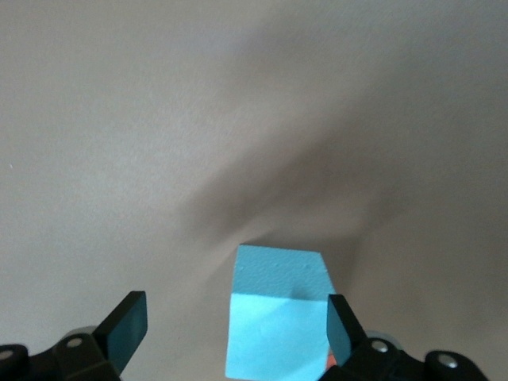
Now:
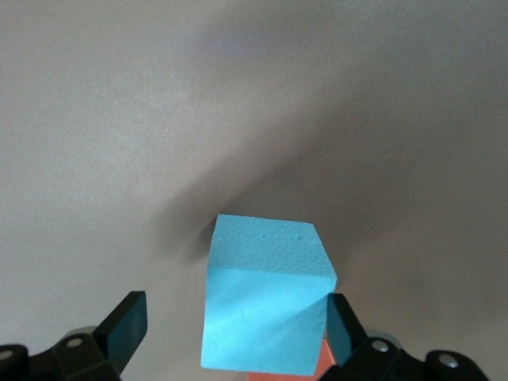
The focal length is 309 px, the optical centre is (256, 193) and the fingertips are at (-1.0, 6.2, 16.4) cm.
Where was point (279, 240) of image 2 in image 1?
[291, 268]
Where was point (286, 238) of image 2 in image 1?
[297, 267]
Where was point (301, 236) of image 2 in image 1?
[309, 264]
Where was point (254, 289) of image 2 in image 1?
[269, 312]
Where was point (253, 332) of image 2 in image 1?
[269, 347]
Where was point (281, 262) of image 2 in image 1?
[291, 289]
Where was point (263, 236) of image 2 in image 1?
[276, 265]
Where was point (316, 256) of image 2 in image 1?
[321, 284]
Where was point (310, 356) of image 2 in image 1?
[317, 369]
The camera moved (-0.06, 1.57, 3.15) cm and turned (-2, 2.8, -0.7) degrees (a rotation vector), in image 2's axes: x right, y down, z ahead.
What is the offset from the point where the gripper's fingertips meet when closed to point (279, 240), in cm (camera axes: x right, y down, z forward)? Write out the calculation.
Same point in image 1: (291, 268)
Lens distortion: small
Without the rotation = (291, 268) rotated by (2, -2.8, 0.7) degrees = (275, 257)
Parallax in y = 257 − 240 = 17 px
Pixels from centre = 257 − 193 = 64 px
Depth = (focal length × move down − pixels from centre × move ahead) / parallax = (309 × 1.57 − 64 × 3.15) / 17 = (485.13 − 201.6) / 17 = 283.53 / 17 = 16.7 cm
Right of the camera = (x − centre x) × depth / focal length = (279 − 256) × 16.7 / 309 = 1.2 cm
Down from the camera = (y − centre y) × depth / focal length = (240 − 193) × 16.7 / 309 = 2.5 cm
From the fingertips = (right, down, depth) − fingertips = (1.2, 2.5, 16.7) − (-1.0, 6.2, 16.4) = (2.2, -3.7, 0.3) cm
Between the fingers? no
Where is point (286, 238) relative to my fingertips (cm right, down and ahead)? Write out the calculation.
Same point in image 1: (297, 267)
Lens distortion: small
Without the rotation = (297, 267) rotated by (2, -2.8, 0.7) degrees = (281, 256)
Parallax in y = 256 − 238 = 18 px
Pixels from centre = 256 − 193 = 63 px
Depth = (focal length × move down − pixels from centre × move ahead) / parallax = (309 × 1.57 − 63 × 3.15) / 18 = (485.13 − 198.45) / 18 = 286.68 / 18 = 15.9 cm
Right of the camera = (x − centre x) × depth / focal length = (286 − 256) × 15.9 / 309 = 1.5 cm
Down from the camera = (y − centre y) × depth / focal length = (238 − 193) × 15.9 / 309 = 2.3 cm
From the fingertips = (right, down, depth) − fingertips = (1.5, 2.3, 15.9) − (-1.0, 6.2, 16.4) = (2.5, -3.9, -0.5) cm
Between the fingers? no
